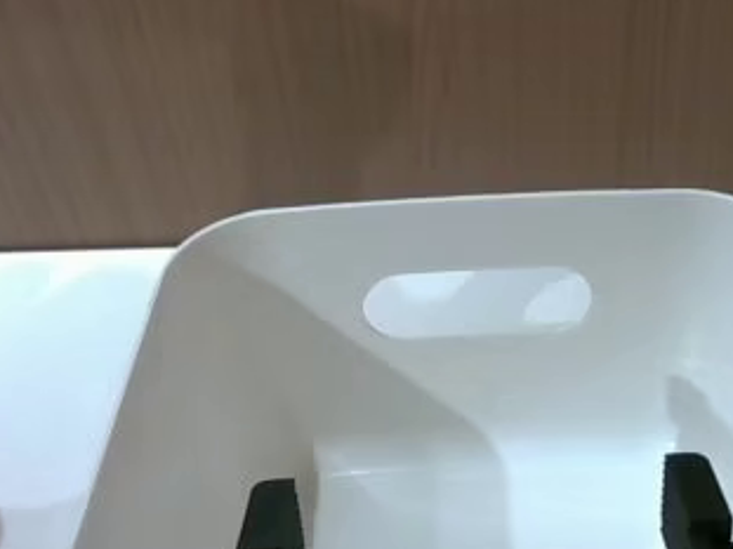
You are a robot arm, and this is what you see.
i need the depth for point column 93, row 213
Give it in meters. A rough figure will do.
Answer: roughly 0.49 meters
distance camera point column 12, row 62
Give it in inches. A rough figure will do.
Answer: roughly 17 inches
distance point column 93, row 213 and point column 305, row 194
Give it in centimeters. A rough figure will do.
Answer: roughly 11 centimeters
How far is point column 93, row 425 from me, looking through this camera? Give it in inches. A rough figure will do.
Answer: roughly 16 inches
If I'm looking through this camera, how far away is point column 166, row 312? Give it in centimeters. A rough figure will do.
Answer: roughly 29 centimeters
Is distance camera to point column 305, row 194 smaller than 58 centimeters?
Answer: yes
